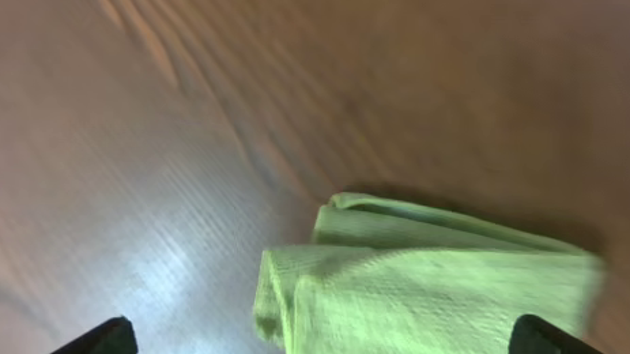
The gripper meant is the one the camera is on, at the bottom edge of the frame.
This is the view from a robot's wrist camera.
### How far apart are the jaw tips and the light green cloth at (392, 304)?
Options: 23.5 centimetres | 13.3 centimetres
13.3 centimetres

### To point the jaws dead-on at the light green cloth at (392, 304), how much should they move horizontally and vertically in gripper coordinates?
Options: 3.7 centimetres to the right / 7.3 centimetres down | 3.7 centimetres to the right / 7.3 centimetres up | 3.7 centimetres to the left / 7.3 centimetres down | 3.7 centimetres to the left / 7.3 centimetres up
3.7 centimetres to the right / 7.3 centimetres down

